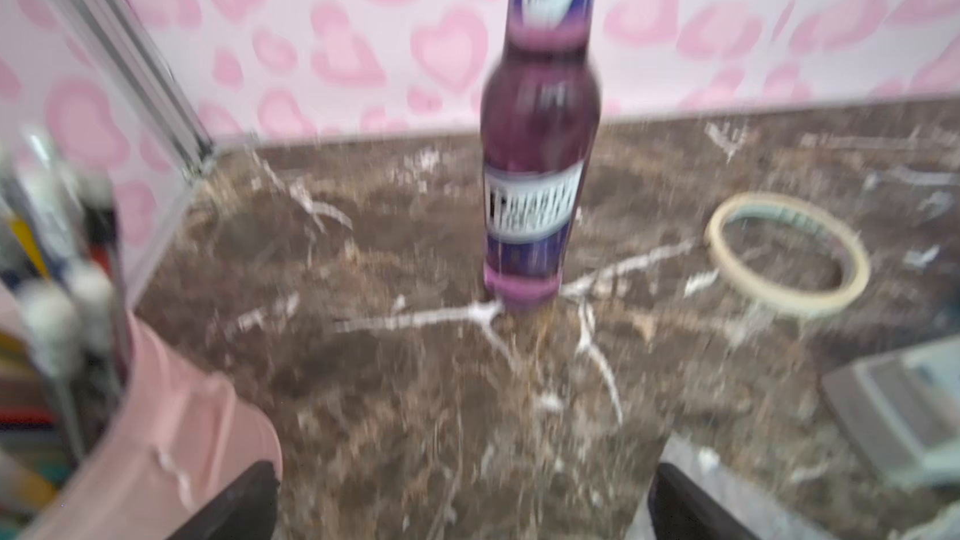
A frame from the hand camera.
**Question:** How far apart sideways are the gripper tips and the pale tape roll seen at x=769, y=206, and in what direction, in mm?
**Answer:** 232 millimetres to the right

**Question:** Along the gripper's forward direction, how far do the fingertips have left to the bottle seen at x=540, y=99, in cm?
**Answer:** About 9.9 centimetres

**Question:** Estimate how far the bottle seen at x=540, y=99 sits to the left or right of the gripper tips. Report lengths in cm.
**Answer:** 3.1 centimetres to the right

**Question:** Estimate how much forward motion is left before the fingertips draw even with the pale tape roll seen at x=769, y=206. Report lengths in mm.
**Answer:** About 213 millimetres

